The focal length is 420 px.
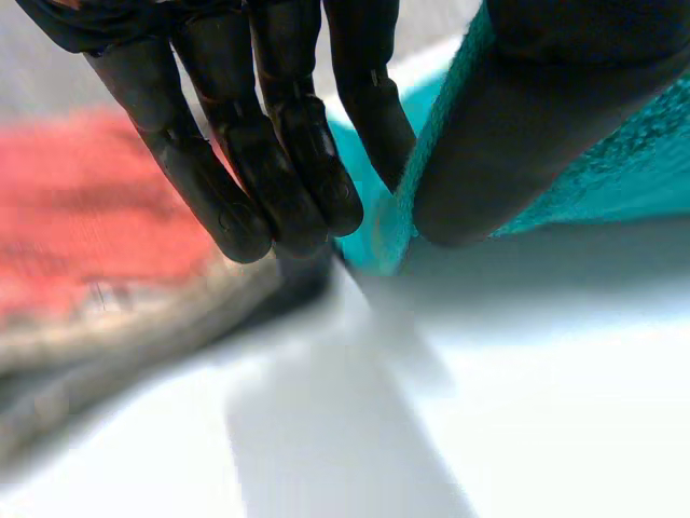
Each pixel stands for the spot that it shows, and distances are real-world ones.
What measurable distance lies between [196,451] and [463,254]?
6.95 inches

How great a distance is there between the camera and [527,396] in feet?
0.591

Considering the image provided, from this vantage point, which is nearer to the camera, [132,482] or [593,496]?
[593,496]

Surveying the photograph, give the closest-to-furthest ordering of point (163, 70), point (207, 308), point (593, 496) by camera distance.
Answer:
1. point (163, 70)
2. point (593, 496)
3. point (207, 308)

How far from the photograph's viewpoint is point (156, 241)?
26.0 cm

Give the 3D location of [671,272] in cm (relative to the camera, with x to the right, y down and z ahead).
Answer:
(16.0, 0.5, 20.6)

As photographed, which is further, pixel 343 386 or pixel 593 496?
pixel 343 386

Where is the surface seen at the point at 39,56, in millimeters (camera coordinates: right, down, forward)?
(-342, -230, 469)

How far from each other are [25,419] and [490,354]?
0.748 feet

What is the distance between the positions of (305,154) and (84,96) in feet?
1.658

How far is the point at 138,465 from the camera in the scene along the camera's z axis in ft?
0.652

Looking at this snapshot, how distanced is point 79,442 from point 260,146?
191 mm

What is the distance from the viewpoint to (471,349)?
0.670 feet

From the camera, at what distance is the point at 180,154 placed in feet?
0.383

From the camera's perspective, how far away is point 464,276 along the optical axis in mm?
238

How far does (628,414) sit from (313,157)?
0.512 ft

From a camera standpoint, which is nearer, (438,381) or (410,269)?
(438,381)

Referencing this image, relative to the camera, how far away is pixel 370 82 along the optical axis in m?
0.138

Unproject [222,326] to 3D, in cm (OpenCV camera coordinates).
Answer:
(-7.3, 3.8, 25.0)

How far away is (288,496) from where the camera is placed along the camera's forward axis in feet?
0.558

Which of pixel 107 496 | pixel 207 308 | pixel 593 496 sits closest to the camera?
pixel 593 496

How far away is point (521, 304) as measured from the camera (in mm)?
215

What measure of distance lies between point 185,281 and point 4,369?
0.311 ft
